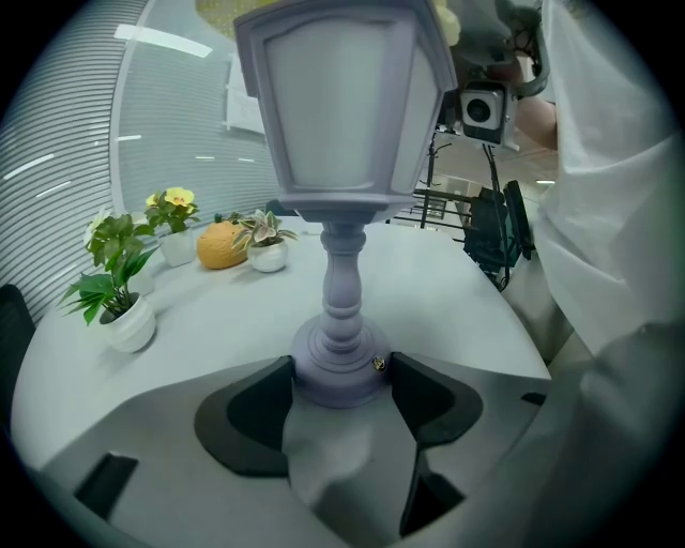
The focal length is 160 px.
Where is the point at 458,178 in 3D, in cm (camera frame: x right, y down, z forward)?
(231.9, -194.4, 255.1)

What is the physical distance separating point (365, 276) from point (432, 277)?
10.6 cm

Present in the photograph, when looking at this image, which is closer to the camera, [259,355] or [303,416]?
[303,416]

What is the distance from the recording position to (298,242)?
36.7 centimetres

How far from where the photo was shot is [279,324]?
5.56 inches

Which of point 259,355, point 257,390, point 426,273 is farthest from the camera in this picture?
point 426,273

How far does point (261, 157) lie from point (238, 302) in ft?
3.675

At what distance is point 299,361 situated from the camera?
0.098 metres

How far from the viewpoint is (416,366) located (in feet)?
0.274

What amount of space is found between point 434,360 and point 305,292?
14.8 centimetres

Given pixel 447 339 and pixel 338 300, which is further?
pixel 447 339

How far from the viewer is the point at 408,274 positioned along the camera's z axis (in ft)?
0.774

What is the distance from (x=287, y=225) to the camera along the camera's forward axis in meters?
0.529

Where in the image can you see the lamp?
(340, 119)

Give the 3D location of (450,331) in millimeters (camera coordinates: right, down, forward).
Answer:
(103, 55, 135)

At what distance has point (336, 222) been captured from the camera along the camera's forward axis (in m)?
0.062

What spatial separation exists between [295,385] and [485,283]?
0.993 feet

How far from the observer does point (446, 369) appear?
7.2 centimetres
